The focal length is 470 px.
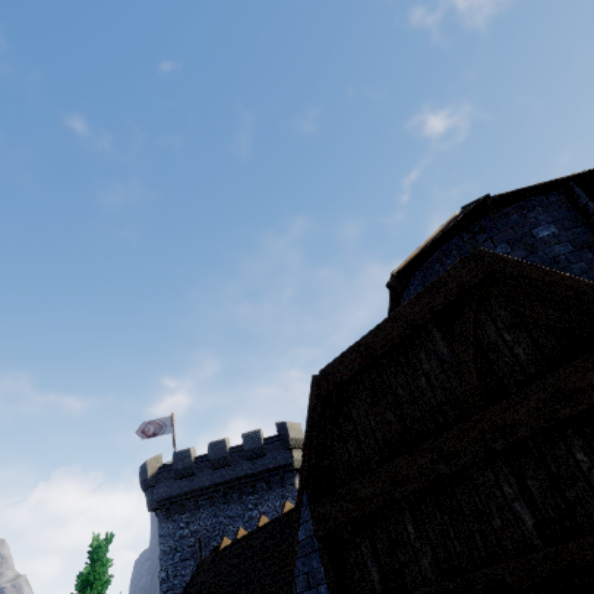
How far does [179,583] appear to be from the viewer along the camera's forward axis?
2934 cm

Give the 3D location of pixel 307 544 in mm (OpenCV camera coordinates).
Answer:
(127, 3305, 6339)

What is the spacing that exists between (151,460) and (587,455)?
33291 mm

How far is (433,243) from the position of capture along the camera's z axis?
31.6 feet

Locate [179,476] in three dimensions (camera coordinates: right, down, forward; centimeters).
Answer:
(-817, 1228, 3221)

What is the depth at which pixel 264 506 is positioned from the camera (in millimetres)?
31244

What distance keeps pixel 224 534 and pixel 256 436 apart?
6373mm

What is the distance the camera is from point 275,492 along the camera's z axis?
31670mm

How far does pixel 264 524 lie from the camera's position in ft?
46.4

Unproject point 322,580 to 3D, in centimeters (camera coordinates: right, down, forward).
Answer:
(30, 357, 602)

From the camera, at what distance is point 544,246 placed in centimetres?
853

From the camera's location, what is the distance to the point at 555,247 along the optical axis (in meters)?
8.44

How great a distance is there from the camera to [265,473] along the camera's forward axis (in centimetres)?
3209

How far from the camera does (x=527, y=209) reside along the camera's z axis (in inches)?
355
